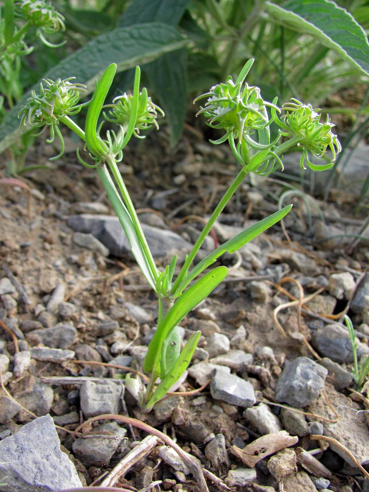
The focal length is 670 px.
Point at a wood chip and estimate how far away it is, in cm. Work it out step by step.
Location: (264, 447)
Endpoints: (236, 457), (296, 436)
Apparent size = sqrt((296 - 236)^2 + (457 - 436)^2) = 64 px
Actual size: about 2.0 cm
Depth = focal length * actual size / apparent size = 670 * 2.0 / 64 = 20.9 cm
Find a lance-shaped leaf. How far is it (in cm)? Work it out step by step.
Location: (233, 245)
Endpoints: (173, 295), (291, 205)
Apparent size = sqrt((291 - 173)^2 + (295 - 205)^2) = 148 px
Actual size: about 4.1 cm
Depth = focal length * actual size / apparent size = 670 * 4.1 / 148 = 18.6 cm
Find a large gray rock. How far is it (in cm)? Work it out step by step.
Location: (120, 239)
Endpoints: (67, 222), (190, 249)
Apparent size = sqrt((190 - 67)^2 + (249 - 222)^2) = 126 px
Actual size: about 5.6 cm
Depth = focal length * actual size / apparent size = 670 * 5.6 / 126 = 29.8 cm
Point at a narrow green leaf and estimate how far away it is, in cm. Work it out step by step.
Location: (126, 224)
Endpoints: (101, 166), (154, 289)
Apparent size = sqrt((154 - 101)^2 + (289 - 166)^2) = 134 px
Actual size: about 4.0 cm
Depth = focal length * actual size / apparent size = 670 * 4.0 / 134 = 20.0 cm
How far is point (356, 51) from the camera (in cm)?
24.6
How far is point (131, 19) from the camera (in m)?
0.338
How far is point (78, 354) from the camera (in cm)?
23.6
